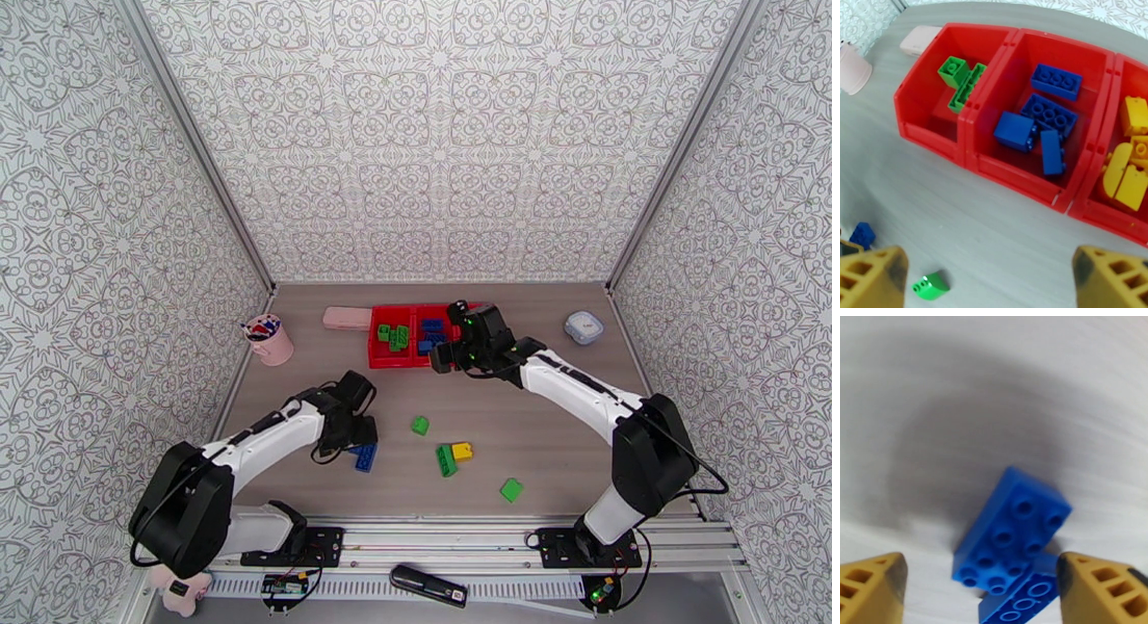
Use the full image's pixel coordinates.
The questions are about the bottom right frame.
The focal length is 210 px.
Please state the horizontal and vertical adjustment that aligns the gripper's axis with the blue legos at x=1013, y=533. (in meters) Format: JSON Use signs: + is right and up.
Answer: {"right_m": 0.013, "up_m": 0.020}
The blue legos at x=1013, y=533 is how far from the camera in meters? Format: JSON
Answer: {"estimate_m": 0.084}
